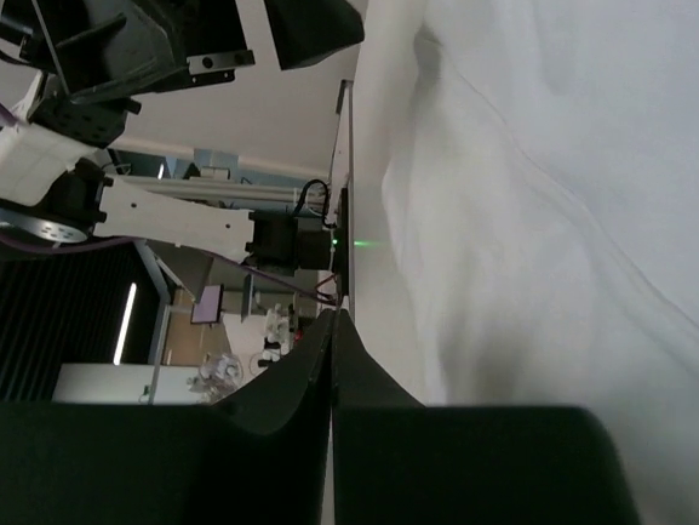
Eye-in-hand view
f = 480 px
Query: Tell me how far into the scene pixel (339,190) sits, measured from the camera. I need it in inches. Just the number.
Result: 29.6
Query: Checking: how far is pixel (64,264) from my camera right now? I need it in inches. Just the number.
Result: 161.3
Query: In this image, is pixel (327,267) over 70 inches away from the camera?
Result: no
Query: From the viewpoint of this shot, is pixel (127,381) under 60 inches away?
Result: no
